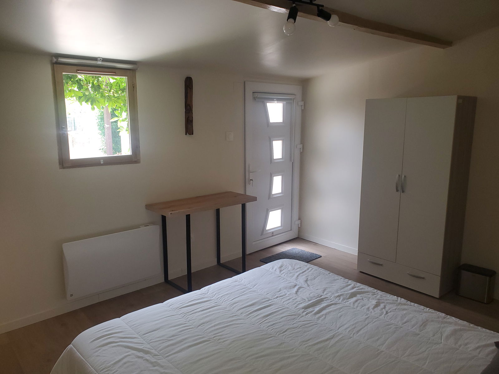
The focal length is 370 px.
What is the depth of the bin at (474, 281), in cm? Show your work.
Opposite edges: (477, 265), (477, 301)
Actual span ~ 30.9 cm
Span in the image = 301 - 265 = 36 px
Distance = focal length * actual span / span in the image = 370 * 30.9 / 36 = 317.6 cm
